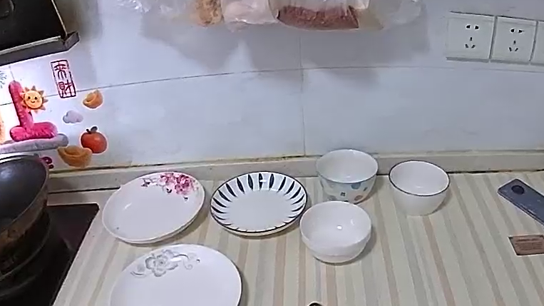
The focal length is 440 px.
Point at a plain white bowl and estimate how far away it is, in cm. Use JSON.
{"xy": [336, 232], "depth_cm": 73.2}
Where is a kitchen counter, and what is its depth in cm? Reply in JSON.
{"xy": [461, 288], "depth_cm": 64.3}
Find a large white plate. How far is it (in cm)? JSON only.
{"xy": [175, 297], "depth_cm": 64.0}
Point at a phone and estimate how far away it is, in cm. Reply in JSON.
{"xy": [535, 205], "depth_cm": 78.2}
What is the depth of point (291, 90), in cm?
77.1
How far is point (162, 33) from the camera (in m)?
0.686
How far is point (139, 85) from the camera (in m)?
0.746
